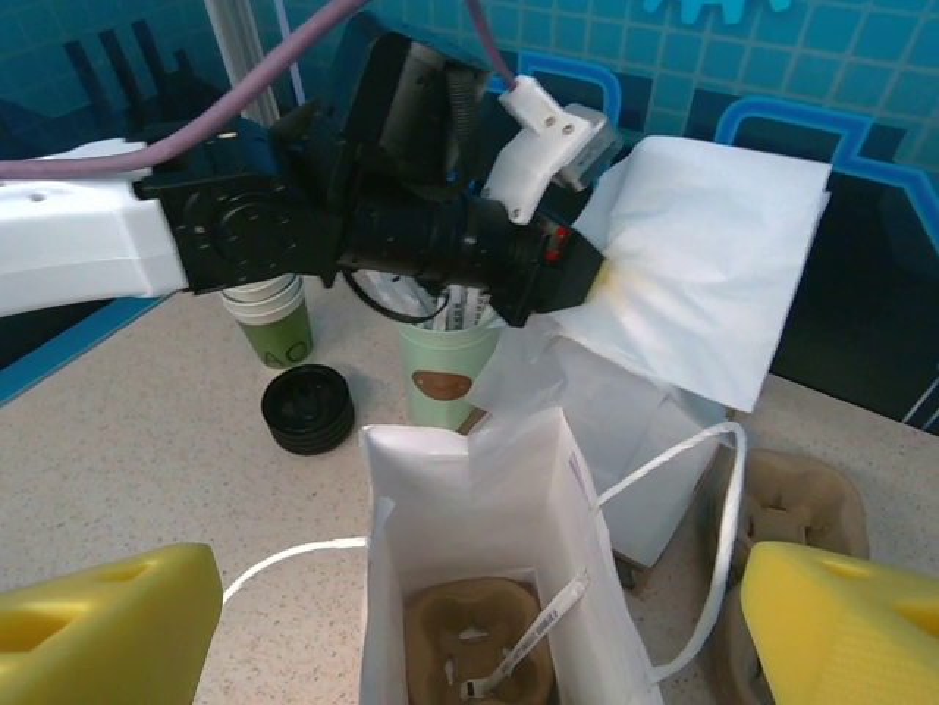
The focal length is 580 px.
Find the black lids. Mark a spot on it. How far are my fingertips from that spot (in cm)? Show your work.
Where the fingertips would meet: pixel (480, 571), depth ≈ 9.3 cm
Black lids: pixel (310, 410), depth ≈ 60.3 cm
Forward = object depth − fingertip depth = 60.3 − 9.3 = 51.0 cm
Right of the fingertips ≈ -17.1 cm
Down from the fingertips ≈ 2.0 cm
Total distance = √(forward² + right² + down²) = √(51.0² + (-17.1)² + 2.0²) = 53.8 cm
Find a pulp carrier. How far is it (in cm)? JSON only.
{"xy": [470, 646], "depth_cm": 46.6}
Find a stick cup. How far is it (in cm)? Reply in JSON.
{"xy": [448, 369], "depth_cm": 53.5}
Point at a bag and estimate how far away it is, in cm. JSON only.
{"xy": [470, 501], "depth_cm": 34.8}
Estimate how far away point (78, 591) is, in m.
0.073
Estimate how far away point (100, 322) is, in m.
0.778
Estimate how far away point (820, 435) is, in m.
0.607
